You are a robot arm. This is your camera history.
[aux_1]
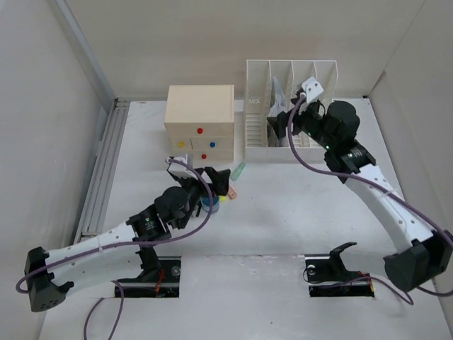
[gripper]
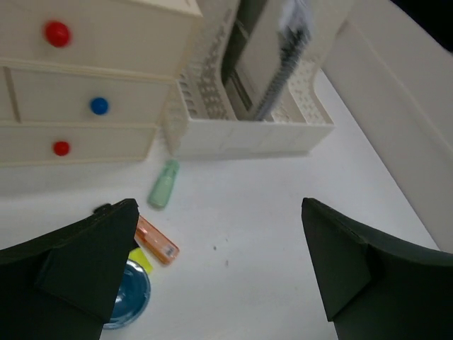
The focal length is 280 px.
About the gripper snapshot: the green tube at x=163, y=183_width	0.027 meters
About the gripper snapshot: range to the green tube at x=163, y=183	0.410 meters
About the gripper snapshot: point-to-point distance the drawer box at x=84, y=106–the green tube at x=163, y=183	0.155 meters
